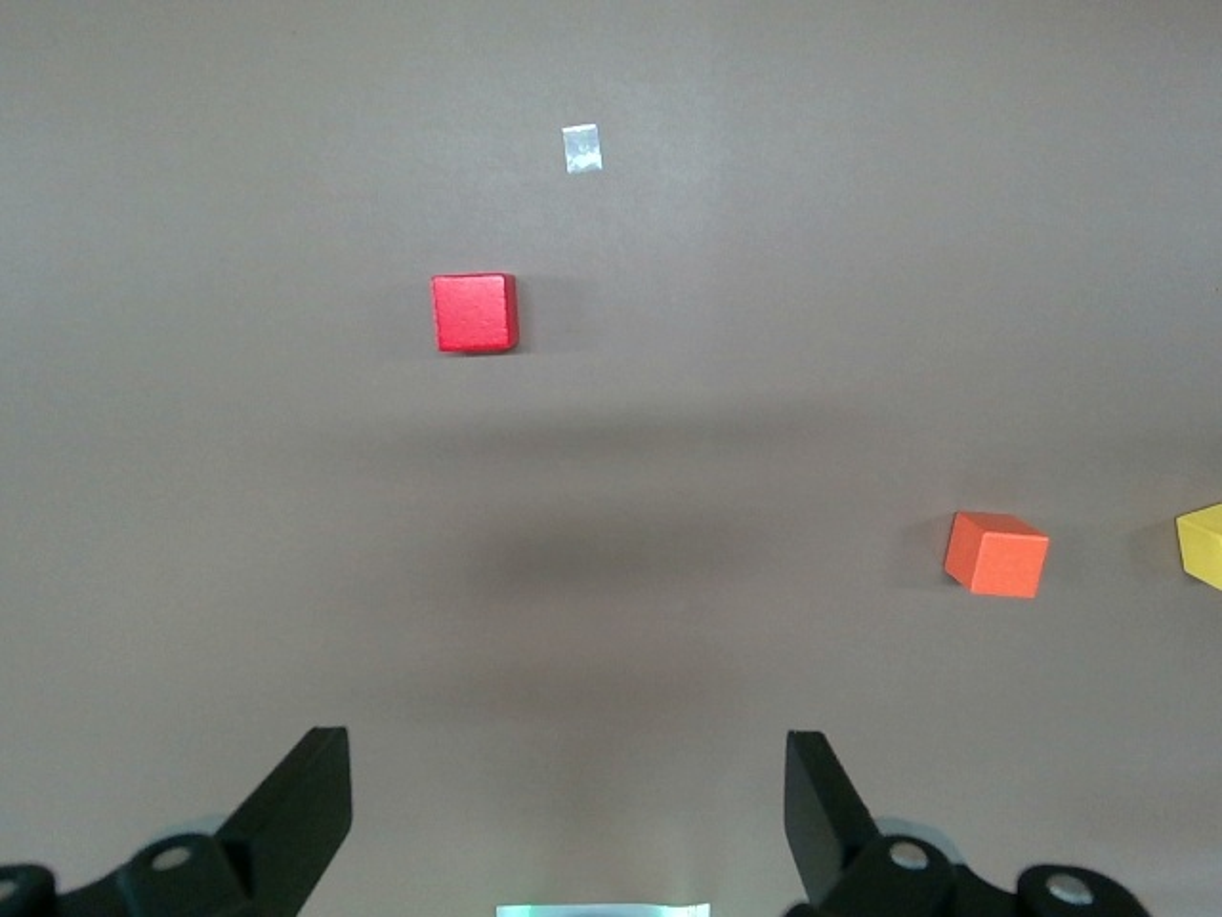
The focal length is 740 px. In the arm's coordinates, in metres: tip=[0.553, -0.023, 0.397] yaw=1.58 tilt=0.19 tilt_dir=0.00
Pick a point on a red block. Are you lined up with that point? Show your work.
Red block: pixel (472, 304)
Spot straight below the gripper: (603, 402)
Gap right in the picture: about -0.083 m
Gap up in the picture: about 0.076 m
Picture right, in the arm's axes = (cos(yaw), sin(yaw)) = (cos(1.58), sin(1.58)) = (-0.009, 1.000)
Picture up, in the arm's axes = (-sin(yaw), cos(yaw)) = (-1.000, -0.009)
Move = gap right * picture right + gap up * picture up = -0.083 * (-0.009, 1.000) + 0.076 * (-1.000, -0.009) = (-0.075, -0.084) m
Target = tip + move = (0.553, -0.023) + (-0.075, -0.084) = (0.478, -0.107) m
Distance to move = sqrt((-0.075)^2 + (-0.084)^2) = 0.113 m
Lined up (within 0.02 m)? 0.113 >= 0.02, so no
